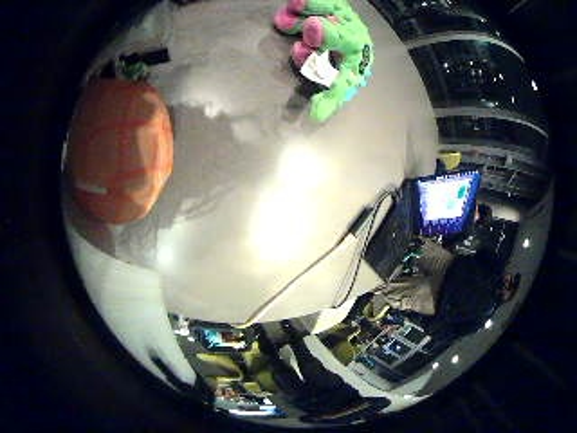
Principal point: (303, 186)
Could you estimate how much farther the point at [352, 168] is from the camera than the point at [289, 184]?

5.3 centimetres

Which is farther from the spot the photo was taken from, the point at [278, 112] or the point at [228, 130]?

the point at [278, 112]

Is the point at [280, 109] nearer than 6 centimetres to the camera or not? Answer yes or no.

no

Estimate the real-world distance between the point at [253, 76] and the point at [352, 168].

18.8 centimetres

What depth does the camera see the point at [242, 96] at?

11.6 centimetres

In this picture, how far from the camera is the point at [253, 76]?

11.7 centimetres

